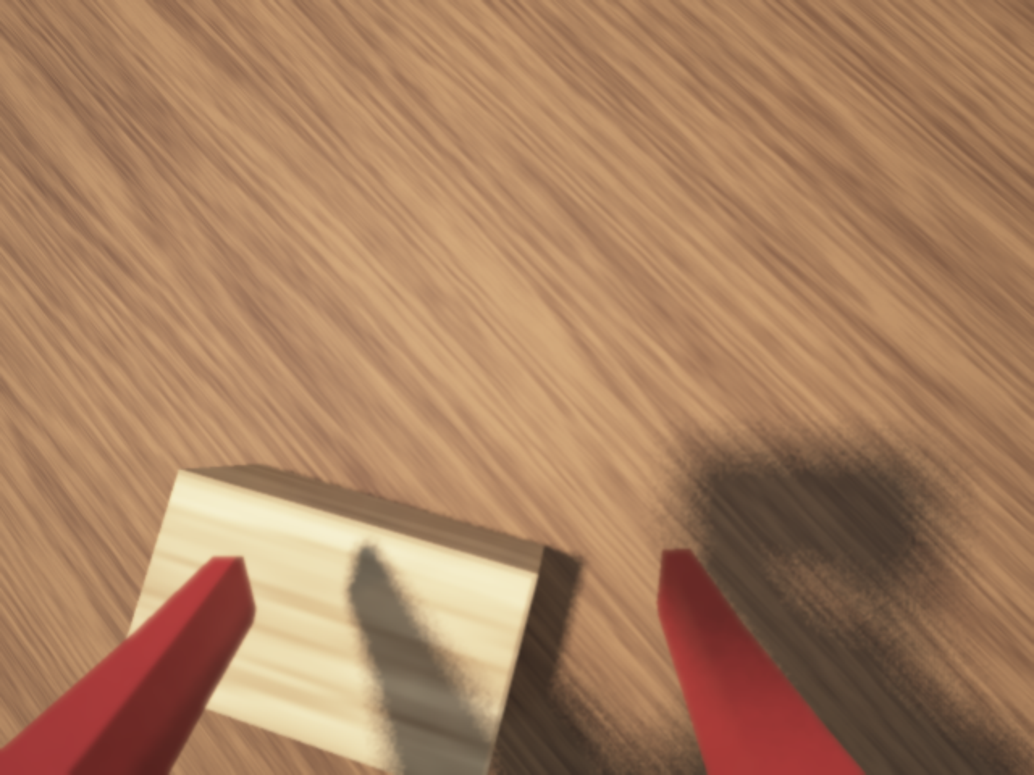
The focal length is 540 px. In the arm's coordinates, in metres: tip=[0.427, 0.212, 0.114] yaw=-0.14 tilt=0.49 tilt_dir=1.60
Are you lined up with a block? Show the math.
Block: at (354, 615)
Going straight down, the gripper lands at: (499, 525)
Gap right in the image ≈ -0.024 m
Gap up in the image ≈ -0.013 m
Image right, in the arm's axes = (cos(yaw), sin(yaw)) = (cos(-0.14), sin(-0.14)) = (0.990, -0.140)
Image up, in the arm's axes = (-sin(yaw), cos(yaw)) = (0.140, 0.990)
Move = gap right * image right + gap up * image up = -0.024 * (0.990, -0.140) + (-0.013) * (0.140, 0.990) = (-0.026, -0.010) m
Target = tip + move = (0.427, 0.212) + (-0.026, -0.010) = (0.401, 0.202) m
Distance to move = sqrt((-0.026)^2 + (-0.010)^2) = 0.028 m
Lined up (within 0.02 m)? 0.028 >= 0.02, so no
